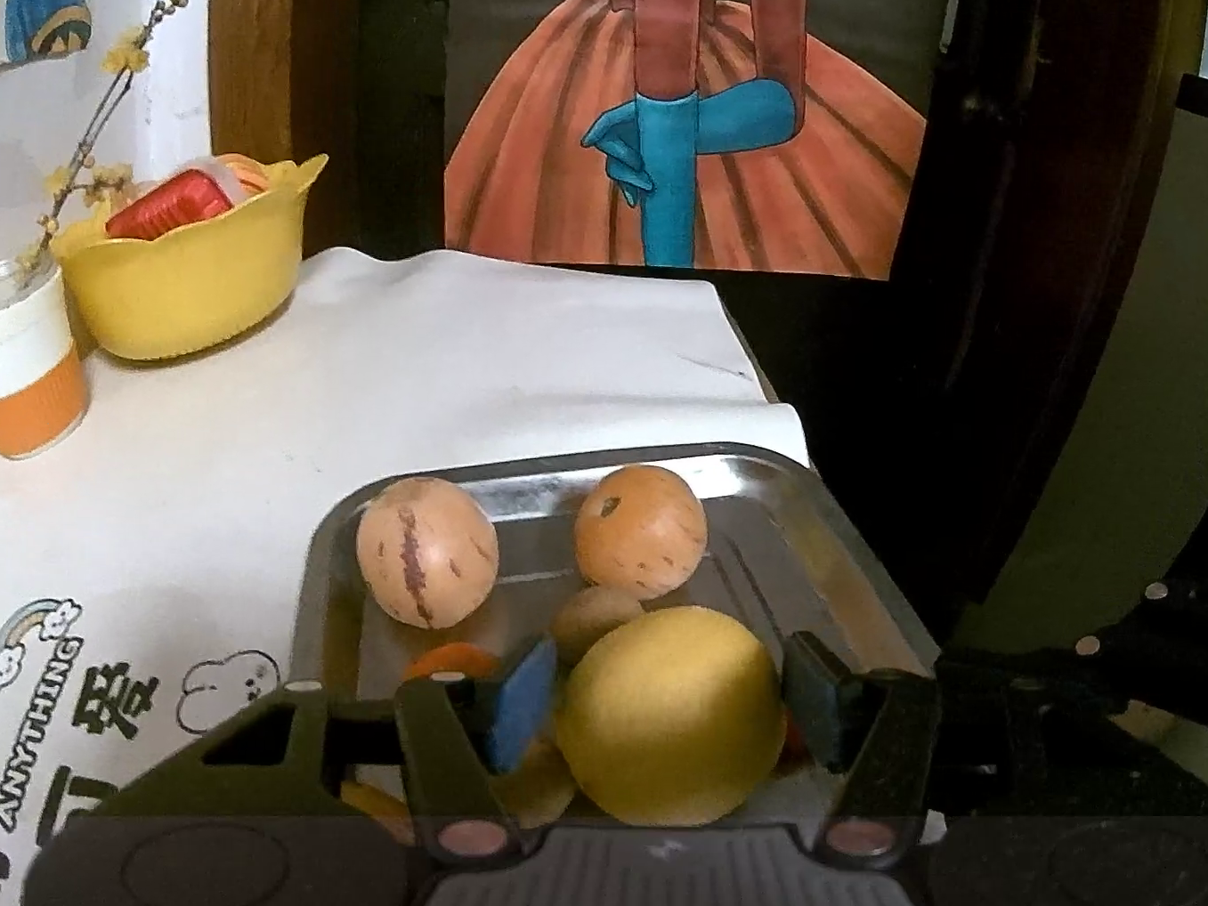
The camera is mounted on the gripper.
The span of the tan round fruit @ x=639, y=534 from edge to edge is 1.7 inches.
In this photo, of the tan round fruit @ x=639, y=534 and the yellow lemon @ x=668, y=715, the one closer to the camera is the yellow lemon.
